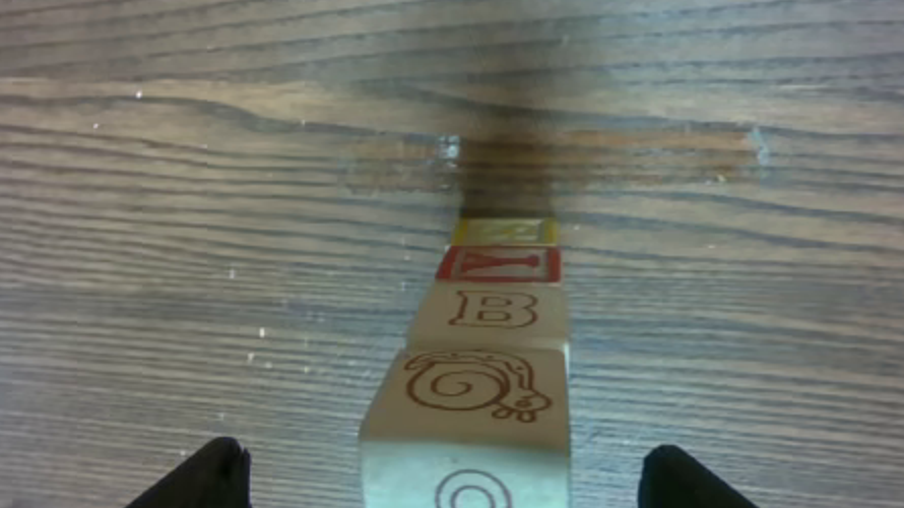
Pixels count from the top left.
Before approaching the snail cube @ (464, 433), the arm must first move 1 millimetre to the right and 8 millimetres up.
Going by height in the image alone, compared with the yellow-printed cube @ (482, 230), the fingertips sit lower.
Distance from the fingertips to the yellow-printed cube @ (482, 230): 105 millimetres.
